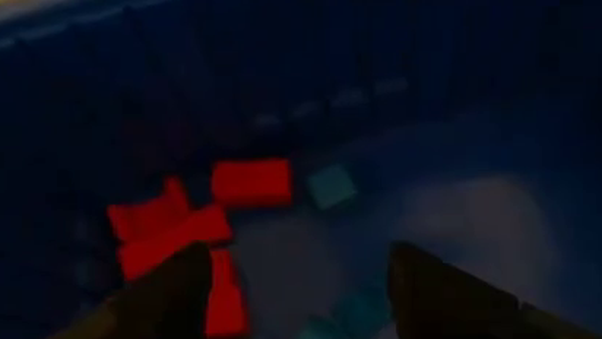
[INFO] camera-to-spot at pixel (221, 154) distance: 357 mm
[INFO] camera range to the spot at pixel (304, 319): 340 mm
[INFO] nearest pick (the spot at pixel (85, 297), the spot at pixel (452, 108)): the spot at pixel (85, 297)
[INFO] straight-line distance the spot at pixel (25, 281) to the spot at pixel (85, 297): 60 mm
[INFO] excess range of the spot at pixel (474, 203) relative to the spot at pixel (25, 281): 104 mm
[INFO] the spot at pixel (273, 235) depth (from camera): 366 mm
